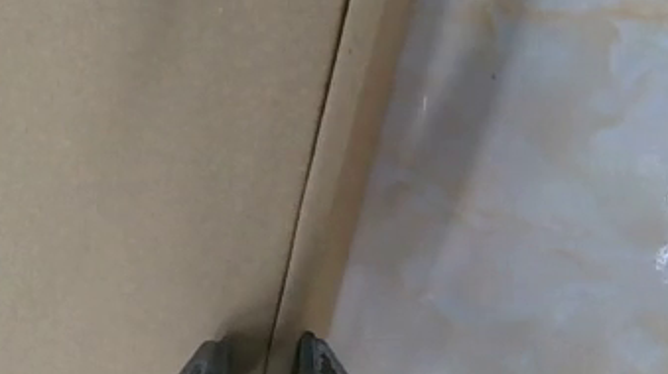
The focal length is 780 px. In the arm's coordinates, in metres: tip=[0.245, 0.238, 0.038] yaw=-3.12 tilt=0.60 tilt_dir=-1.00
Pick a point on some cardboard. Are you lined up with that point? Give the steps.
Cardboard: at (24, 56)
Where the gripper would land if it went straight down: (266, 355)
Error right in the picture ≈ -0.049 m
Error up in the picture ≈ 0.054 m
Picture right, in the arm's axes = (cos(yaw), sin(yaw)) = (cos(-3.12), sin(-3.12)) = (-1.000, -0.022)
Picture up, in the arm's axes = (-sin(yaw), cos(yaw)) = (0.022, -1.000)
Move = error right · picture right + error up · picture up = -0.049 · (-1.000, -0.022) + 0.054 · (0.022, -1.000) = (0.050, -0.053) m
New position = tip + move = (0.245, 0.238) + (0.050, -0.053) = (0.295, 0.185) m
Length of the move = √(0.050² + (-0.053)²) = 0.073 m
Lined up (within 0.02 m)? 0.073 ≥ 0.02, so no
